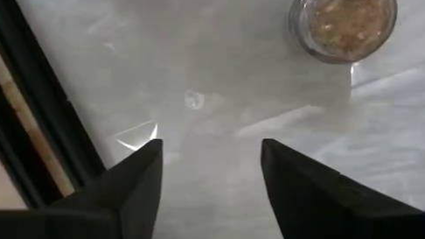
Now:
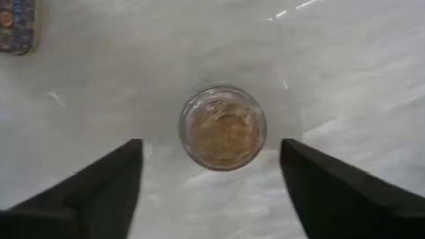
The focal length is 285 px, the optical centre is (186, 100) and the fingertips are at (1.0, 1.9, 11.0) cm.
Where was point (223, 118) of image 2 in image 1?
[349, 1]
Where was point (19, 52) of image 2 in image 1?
out of view
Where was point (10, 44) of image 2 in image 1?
out of view
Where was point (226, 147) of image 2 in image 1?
[350, 33]
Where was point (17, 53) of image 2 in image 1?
out of view
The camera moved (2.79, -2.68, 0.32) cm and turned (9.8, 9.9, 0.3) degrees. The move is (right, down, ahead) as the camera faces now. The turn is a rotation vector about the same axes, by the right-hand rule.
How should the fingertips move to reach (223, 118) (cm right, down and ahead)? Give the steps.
Same point in image 1: (349, 1)
Lens distortion: small
With the camera's turn undone = (349, 1) rotated by (-9.8, -9.9, -0.3) degrees = (284, 58)
Disparity in x = 284 - 223 = 61 px
Pixels from centre = 284 - 186 = 98 px
Depth = (focal length * move right - pixels from centre * move ahead) / disparity = (285 * 2.79 - 98 * 0.32) / 61 = (795.15 - 31.36) / 61 = 763.79 / 61 = 12.5 cm
Right of the camera = (x - centre x) * depth / focal length = (223 - 186) * 12.5 / 285 = 1.6 cm
Down from the camera = (y - centre y) * depth / focal length = (118 - 100) * 12.5 / 285 = 0.8 cm
Offset = (right, down, depth) - fingertips = (1.6, 0.8, 12.5) - (1.0, 1.9, 11.0) = (0.6, -1.1, 1.5) cm
Is that point where the fingertips would close? no
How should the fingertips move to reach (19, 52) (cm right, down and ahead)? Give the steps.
Same point in image 1: out of view, so can't triangulate
Depth by eye: about 17.2 cm
Right of the camera: about -10.2 cm
Down from the camera: about -3.0 cm
Offset = (right, down, depth) - fingertips = (-10.2, -3.0, 17.2) - (1.0, 1.9, 11.0) = (-11.2, -4.9, 6.2) cm
Is that point where the fingertips would close? no
